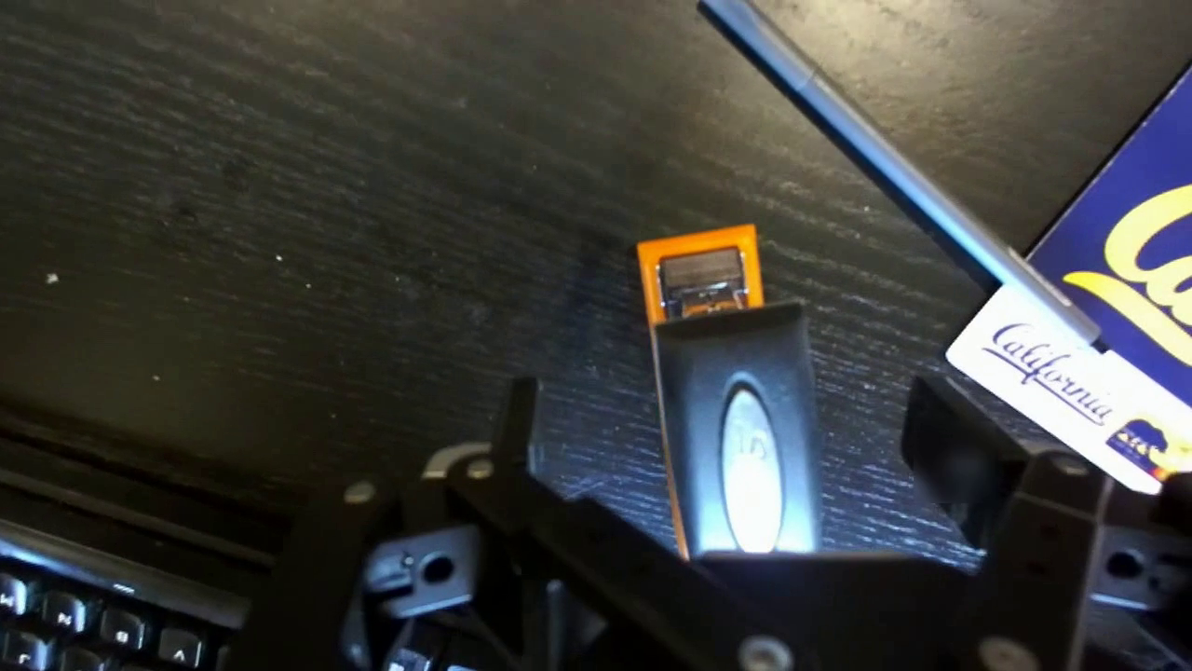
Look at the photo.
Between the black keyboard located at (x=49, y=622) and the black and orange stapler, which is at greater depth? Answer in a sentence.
The black keyboard is the more distant one.

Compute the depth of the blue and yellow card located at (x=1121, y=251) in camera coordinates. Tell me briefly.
Approximately 20.5 cm.

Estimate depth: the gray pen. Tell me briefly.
Roughly 19.6 cm from the viewpoint.

